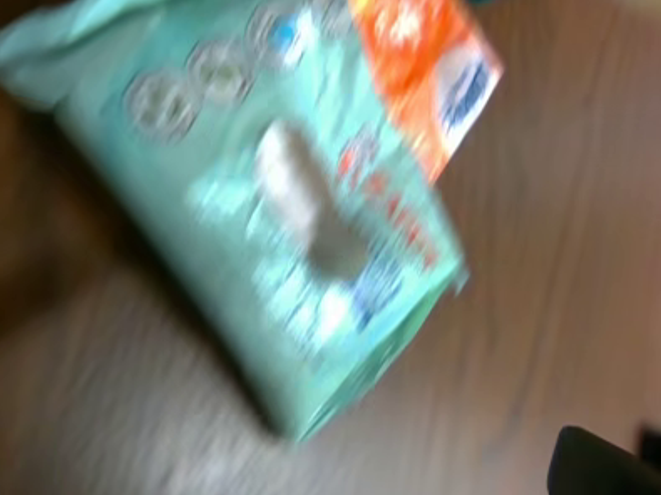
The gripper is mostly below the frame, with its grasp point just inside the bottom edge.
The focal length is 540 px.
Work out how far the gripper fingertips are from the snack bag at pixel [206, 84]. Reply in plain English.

The separation between the fingertips and the snack bag at pixel [206, 84] measures 83 millimetres.

